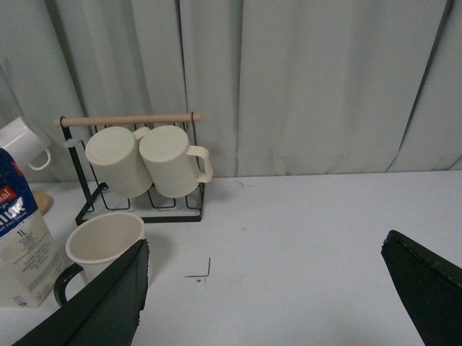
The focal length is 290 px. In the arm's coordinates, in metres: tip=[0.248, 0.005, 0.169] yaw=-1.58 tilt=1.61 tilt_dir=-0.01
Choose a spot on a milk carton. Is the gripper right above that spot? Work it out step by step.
Milk carton: pixel (31, 261)
Where the gripper would land: below the image
Offset right in the image ≈ -0.263 m
Offset up in the image ≈ 0.185 m
Image right, in the arm's axes = (cos(yaw), sin(yaw)) = (cos(-1.58), sin(-1.58)) = (-0.009, -1.000)
Image up, in the arm's axes = (-sin(yaw), cos(yaw)) = (1.000, -0.009)
Move = offset right × image right + offset up × image up = -0.263 × (-0.009, -1.000) + 0.185 × (1.000, -0.009) = (0.187, 0.261) m
Target = tip + move = (0.248, 0.005) + (0.187, 0.261) = (0.435, 0.266) m
Length of the move = √(0.187² + 0.261²) = 0.321 m
Lined up (within 0.02 m)? 0.321 ≥ 0.02, so no
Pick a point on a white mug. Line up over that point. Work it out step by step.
White mug: pixel (98, 241)
Where the gripper would land: below the image
Offset right in the image ≈ -0.197 m
Offset up in the image ≈ 0.226 m
Image right, in the arm's axes = (cos(yaw), sin(yaw)) = (cos(-1.58), sin(-1.58)) = (-0.009, -1.000)
Image up, in the arm's axes = (-sin(yaw), cos(yaw)) = (1.000, -0.009)
Move = offset right × image right + offset up × image up = -0.197 × (-0.009, -1.000) + 0.226 × (1.000, -0.009) = (0.228, 0.195) m
Target = tip + move = (0.248, 0.005) + (0.228, 0.195) = (0.476, 0.200) m
Length of the move = √(0.228² + 0.195²) = 0.300 m
Lined up before the move (within 0.02 m)? 0.300 ≥ 0.02, so no
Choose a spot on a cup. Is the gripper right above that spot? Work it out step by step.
Cup: pixel (169, 155)
Where the gripper would land: below the image
Offset right in the image ≈ -0.102 m
Offset up in the image ≈ 0.303 m
Image right, in the arm's axes = (cos(yaw), sin(yaw)) = (cos(-1.58), sin(-1.58)) = (-0.009, -1.000)
Image up, in the arm's axes = (-sin(yaw), cos(yaw)) = (1.000, -0.009)
Move = offset right × image right + offset up × image up = -0.102 × (-0.009, -1.000) + 0.303 × (1.000, -0.009) = (0.304, 0.099) m
Target = tip + move = (0.248, 0.005) + (0.304, 0.099) = (0.552, 0.104) m
Length of the move = √(0.304² + 0.099²) = 0.320 m
Lined up (within 0.02 m)? 0.320 ≥ 0.02, so no
